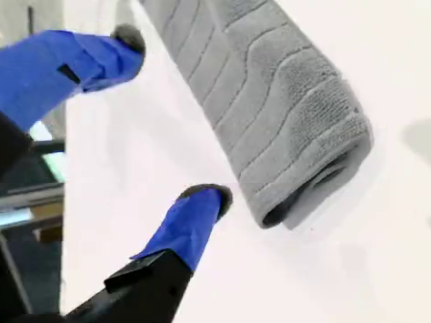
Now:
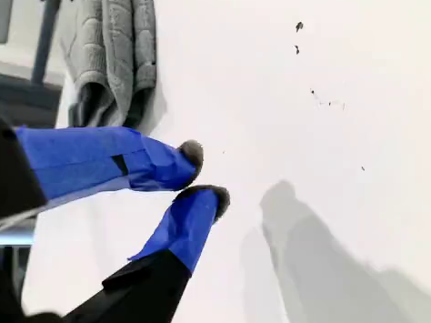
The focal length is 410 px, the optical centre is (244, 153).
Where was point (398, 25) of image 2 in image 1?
out of view
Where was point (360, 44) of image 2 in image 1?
out of view
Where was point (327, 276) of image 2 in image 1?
out of view
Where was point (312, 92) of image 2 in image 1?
out of view
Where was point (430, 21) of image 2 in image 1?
out of view
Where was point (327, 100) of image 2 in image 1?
out of view
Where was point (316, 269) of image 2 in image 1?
out of view
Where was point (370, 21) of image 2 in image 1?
out of view
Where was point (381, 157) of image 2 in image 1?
out of view
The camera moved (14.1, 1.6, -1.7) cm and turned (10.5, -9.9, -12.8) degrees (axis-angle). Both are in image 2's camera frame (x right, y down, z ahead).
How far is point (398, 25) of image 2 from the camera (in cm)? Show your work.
Match in image 1: out of view, so can't triangulate
Depth ≈ 11.5 cm
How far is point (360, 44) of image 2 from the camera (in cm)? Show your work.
Match in image 1: out of view, so can't triangulate
Depth ≈ 12.6 cm
